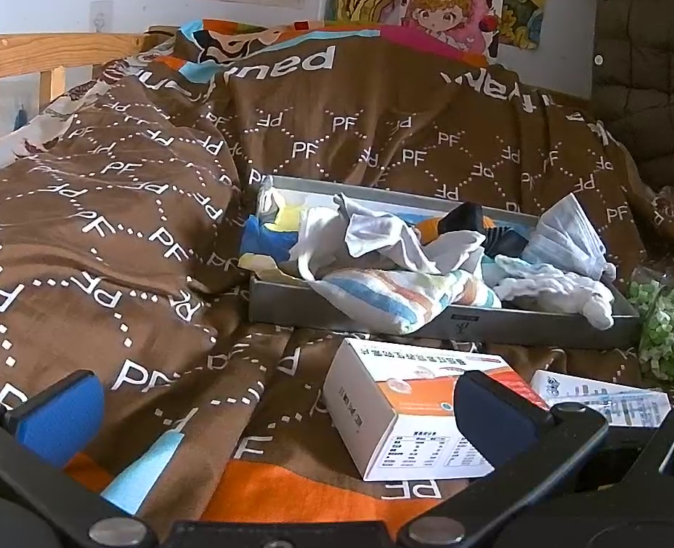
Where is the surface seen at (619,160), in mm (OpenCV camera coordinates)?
(477, -180, 809)

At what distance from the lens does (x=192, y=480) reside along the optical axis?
215 millimetres

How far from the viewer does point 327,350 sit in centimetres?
37.6

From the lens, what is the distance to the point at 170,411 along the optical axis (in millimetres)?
261

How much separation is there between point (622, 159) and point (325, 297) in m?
0.674

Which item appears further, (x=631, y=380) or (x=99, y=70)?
(x=99, y=70)

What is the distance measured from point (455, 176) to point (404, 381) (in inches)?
18.85

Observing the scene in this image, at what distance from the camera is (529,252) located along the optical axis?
512 mm

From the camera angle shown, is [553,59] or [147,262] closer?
[147,262]

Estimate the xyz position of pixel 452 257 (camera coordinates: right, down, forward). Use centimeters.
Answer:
(9.3, -1.2, 43.0)

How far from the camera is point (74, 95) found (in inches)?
28.68

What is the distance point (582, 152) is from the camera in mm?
750

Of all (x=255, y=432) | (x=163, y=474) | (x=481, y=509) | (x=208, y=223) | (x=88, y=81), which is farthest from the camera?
(x=88, y=81)

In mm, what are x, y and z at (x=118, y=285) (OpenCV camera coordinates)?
(-140, 9, 330)

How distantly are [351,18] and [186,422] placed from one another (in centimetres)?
115.4

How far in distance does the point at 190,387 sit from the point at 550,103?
80.0 centimetres

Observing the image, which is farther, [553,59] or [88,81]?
[553,59]

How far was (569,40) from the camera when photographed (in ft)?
3.877

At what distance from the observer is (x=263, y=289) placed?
1.312 ft

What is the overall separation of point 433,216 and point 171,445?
48.9 centimetres

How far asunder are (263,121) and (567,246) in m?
0.424

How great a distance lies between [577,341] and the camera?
1.426ft

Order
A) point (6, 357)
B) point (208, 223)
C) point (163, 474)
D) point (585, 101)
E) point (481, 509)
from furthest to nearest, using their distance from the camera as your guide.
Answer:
1. point (585, 101)
2. point (208, 223)
3. point (6, 357)
4. point (163, 474)
5. point (481, 509)
